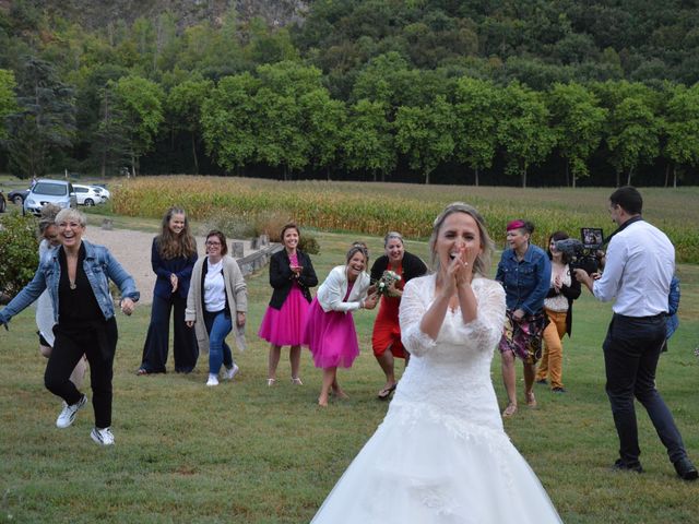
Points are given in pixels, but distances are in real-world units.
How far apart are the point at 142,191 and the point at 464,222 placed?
4220 centimetres

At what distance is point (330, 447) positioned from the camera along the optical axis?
7.79 m

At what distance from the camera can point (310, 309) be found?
10.2 m

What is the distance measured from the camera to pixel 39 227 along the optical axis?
898 centimetres

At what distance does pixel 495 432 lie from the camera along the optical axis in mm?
4148

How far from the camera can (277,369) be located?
12.2 meters

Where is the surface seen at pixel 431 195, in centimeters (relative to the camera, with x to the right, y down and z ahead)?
(535, -429, 5691)

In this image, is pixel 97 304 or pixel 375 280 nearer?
pixel 97 304

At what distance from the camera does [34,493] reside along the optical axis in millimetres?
5980

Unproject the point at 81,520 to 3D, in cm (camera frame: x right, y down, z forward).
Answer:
(-170, 164, 556)

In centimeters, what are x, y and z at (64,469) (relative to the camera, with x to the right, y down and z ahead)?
(-218, 159, 670)

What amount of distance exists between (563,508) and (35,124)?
3042 inches

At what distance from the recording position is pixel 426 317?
13.4 ft

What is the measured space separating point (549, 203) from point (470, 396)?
52617 mm

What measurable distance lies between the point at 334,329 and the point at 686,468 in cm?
424

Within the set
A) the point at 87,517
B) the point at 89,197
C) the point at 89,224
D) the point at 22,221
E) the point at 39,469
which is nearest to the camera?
the point at 87,517

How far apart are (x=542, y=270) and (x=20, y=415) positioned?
215 inches

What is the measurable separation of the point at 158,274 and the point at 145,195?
112ft

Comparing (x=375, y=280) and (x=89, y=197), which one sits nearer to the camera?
(x=375, y=280)

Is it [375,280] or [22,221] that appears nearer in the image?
[375,280]

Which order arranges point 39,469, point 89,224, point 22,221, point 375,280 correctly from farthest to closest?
point 89,224
point 22,221
point 375,280
point 39,469

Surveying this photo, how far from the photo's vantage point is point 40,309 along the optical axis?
9102 mm

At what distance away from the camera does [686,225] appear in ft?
133
